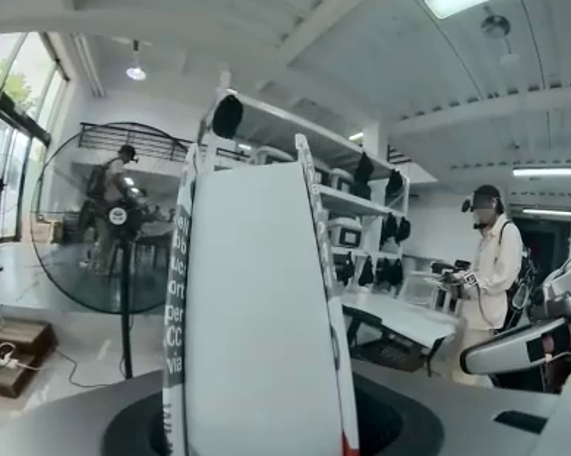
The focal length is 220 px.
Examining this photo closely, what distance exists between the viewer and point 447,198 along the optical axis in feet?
14.191

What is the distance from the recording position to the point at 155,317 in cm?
155.2

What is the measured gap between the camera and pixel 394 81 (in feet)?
6.959

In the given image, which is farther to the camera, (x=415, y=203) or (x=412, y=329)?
(x=415, y=203)

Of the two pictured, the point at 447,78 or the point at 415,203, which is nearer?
the point at 447,78

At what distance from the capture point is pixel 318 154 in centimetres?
197.4

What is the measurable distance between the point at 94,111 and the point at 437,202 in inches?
377.31

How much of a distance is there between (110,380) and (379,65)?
3.511 meters

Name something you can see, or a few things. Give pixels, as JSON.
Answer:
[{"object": "book", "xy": [251, 341]}]

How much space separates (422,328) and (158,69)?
25.120ft

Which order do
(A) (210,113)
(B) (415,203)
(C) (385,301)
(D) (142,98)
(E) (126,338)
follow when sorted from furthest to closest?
(D) (142,98), (B) (415,203), (C) (385,301), (A) (210,113), (E) (126,338)

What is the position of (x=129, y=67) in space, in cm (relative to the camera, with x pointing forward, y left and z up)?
(456.9, 412.8, 450.7)

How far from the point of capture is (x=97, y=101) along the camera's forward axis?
16.402 ft

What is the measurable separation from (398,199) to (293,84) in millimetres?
1642

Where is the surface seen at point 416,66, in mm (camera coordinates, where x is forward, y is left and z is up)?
(1812, -1312, 1628)

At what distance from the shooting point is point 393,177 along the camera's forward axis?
1.963 metres

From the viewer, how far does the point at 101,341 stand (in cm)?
128.8

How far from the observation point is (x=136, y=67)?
4598 millimetres
